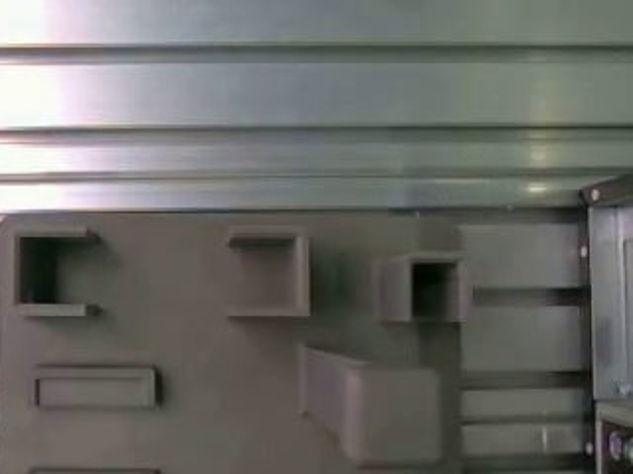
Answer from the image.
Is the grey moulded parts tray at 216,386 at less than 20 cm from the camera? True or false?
False.
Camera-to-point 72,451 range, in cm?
35
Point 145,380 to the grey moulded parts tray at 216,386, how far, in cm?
4
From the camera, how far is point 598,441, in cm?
38
